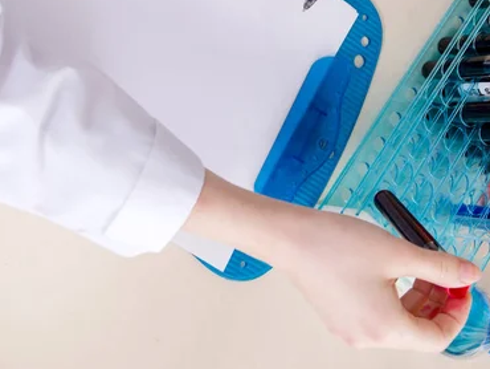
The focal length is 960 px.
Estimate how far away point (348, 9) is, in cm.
77.3
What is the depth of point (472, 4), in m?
0.799
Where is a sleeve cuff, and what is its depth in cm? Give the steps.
Location: (159, 197)
Opposite edges: (130, 254), (184, 145)
Apparent span = √((184 − 130)² + (254 − 145)²) = 122 px
Physical span ≈ 7.3 cm
Depth = focal length × physical span ÷ apparent span = 960 × 7.3 ÷ 122 = 57.4 cm
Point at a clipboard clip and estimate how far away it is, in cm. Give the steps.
Location: (307, 130)
Opposite edges: (276, 198), (342, 59)
Apparent span = √((342 − 276)² + (198 − 59)²) = 154 px
Physical span ≈ 12.1 cm
Depth = focal length × physical span ÷ apparent span = 960 × 12.1 ÷ 154 = 75.4 cm
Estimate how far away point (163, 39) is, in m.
0.705
